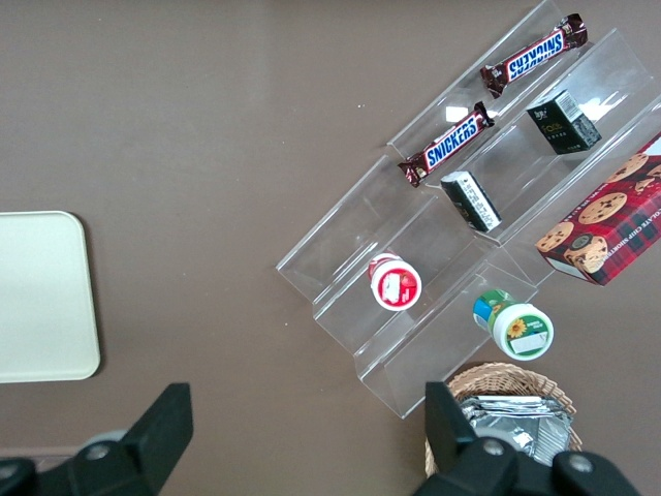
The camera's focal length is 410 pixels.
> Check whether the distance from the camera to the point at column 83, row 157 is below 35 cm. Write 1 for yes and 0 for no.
0
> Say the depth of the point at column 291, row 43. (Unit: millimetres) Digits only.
561
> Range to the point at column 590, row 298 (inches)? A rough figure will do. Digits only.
24
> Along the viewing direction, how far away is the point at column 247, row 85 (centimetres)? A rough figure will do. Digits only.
57
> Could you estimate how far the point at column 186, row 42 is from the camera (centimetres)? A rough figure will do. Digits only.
56
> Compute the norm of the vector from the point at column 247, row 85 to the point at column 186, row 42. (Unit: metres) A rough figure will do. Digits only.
0.10
